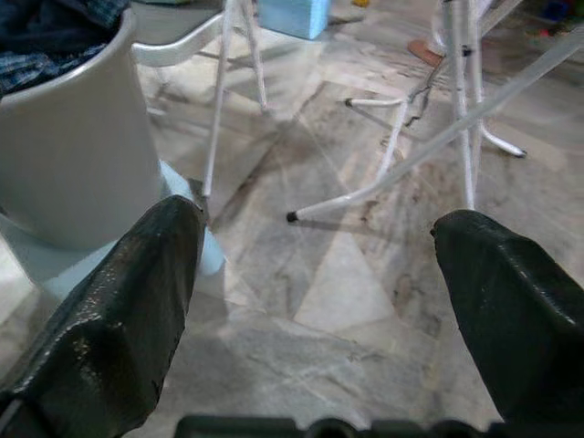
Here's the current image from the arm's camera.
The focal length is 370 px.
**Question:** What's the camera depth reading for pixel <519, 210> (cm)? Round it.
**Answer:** Somewhere near 104 centimeters.

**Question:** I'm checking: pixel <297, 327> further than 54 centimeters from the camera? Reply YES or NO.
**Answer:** YES

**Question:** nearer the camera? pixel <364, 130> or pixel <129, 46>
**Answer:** Looks like pixel <129, 46>.

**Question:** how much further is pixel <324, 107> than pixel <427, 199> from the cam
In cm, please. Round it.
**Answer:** I'd say 25 centimeters.

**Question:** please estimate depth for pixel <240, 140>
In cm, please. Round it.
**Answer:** Pixel <240, 140> sits about 120 centimeters away.

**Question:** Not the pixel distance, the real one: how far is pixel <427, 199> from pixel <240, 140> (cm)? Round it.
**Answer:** My estimate is 60 centimeters.

